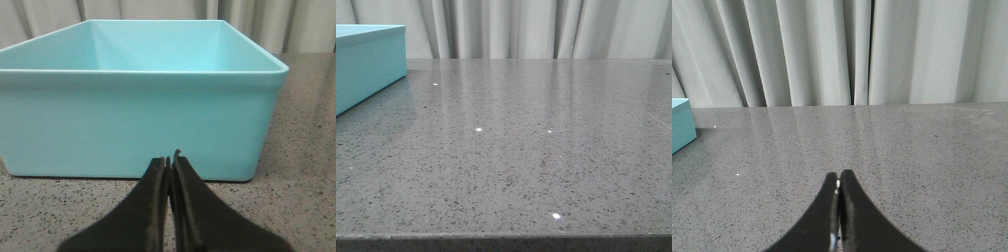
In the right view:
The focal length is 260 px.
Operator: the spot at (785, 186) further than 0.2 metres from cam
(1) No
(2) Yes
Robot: (2)
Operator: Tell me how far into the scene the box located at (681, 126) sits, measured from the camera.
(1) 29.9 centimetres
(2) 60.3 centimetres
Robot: (2)
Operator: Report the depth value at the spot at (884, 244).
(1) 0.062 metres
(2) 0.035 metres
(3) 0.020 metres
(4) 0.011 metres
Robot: (1)
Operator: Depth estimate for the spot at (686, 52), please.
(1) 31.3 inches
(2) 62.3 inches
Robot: (1)
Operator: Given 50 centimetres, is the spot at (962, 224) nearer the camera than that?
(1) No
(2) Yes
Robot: (2)
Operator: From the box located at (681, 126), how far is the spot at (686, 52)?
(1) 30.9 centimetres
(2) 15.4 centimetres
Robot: (1)
